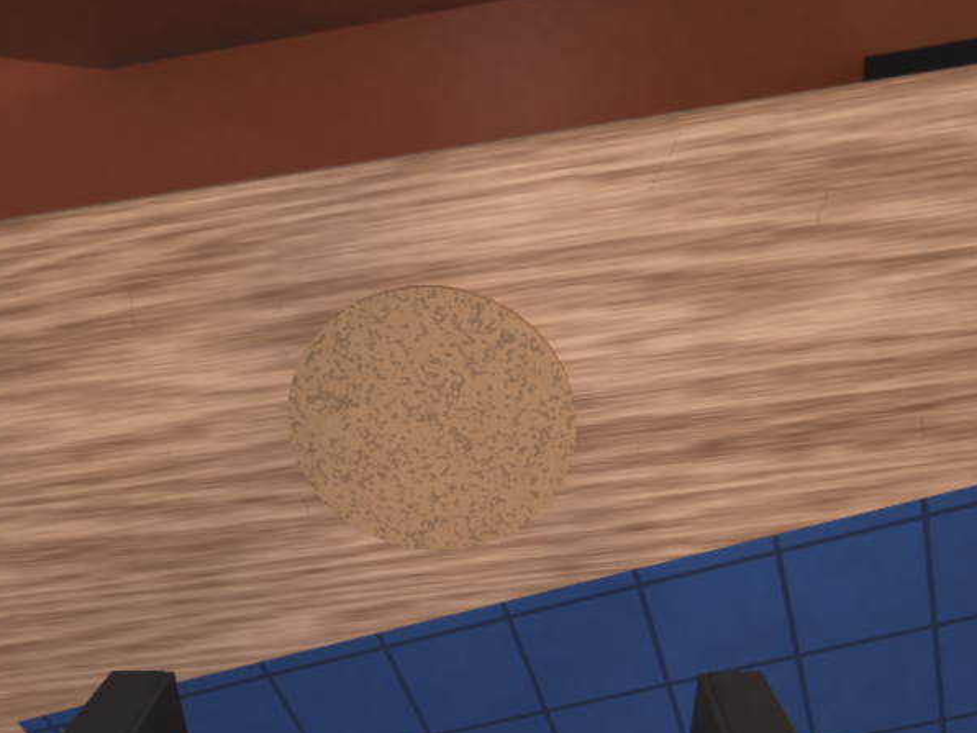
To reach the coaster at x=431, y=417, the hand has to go left.
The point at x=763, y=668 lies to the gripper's right.
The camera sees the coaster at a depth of 22.0 cm.
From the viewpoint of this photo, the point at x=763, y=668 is 26.5 cm away.
